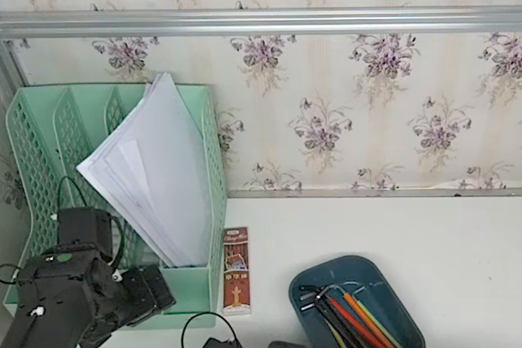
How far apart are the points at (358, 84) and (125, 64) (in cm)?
41.7
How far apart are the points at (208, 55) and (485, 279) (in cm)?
63.9
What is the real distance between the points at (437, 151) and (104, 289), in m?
0.77
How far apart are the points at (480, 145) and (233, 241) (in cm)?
52.9
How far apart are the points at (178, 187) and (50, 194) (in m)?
0.34
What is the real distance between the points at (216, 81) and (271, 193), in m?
0.28
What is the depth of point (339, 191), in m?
1.27
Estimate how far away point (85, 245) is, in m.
0.69
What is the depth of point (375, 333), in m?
1.01
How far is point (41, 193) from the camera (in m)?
1.09
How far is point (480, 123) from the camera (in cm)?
116.5
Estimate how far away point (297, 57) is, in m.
1.05
